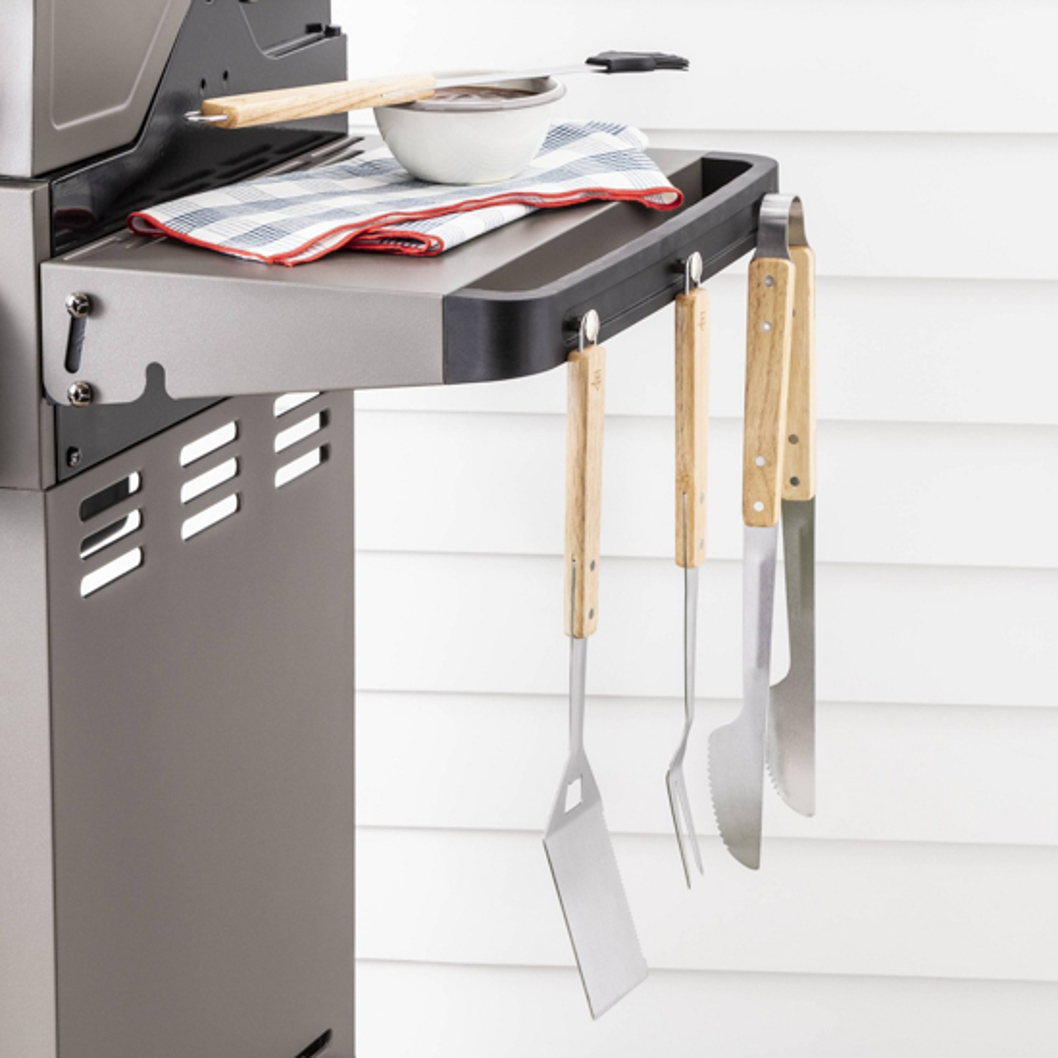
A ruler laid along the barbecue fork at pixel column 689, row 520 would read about 0.43 m.
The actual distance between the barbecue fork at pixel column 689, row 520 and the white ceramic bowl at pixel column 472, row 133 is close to 0.30 m.
